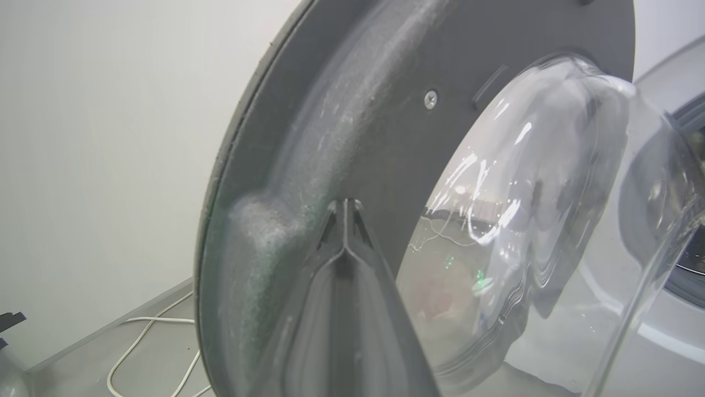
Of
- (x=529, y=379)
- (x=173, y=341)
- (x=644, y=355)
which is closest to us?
(x=644, y=355)

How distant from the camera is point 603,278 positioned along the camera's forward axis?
1.401ft

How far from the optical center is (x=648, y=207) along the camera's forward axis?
1.200 ft

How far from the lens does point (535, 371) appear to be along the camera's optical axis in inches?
21.43

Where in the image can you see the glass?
(523, 193)

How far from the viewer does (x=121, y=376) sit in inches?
24.55

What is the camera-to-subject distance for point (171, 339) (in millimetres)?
717

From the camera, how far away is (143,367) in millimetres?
646

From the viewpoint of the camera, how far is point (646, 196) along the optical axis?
36.3cm

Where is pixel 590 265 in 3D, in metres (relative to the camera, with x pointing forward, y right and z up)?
(0.432, 0.398, -0.122)

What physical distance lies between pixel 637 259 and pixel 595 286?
7.7cm

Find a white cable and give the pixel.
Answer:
(140,336)

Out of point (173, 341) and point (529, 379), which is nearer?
point (529, 379)

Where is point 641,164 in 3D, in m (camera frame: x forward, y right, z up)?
(0.355, 0.406, 0.039)

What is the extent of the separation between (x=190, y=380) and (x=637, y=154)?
95.4cm

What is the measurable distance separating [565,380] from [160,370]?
904 millimetres

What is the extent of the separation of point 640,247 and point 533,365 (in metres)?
0.326

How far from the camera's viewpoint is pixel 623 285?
41.2 cm
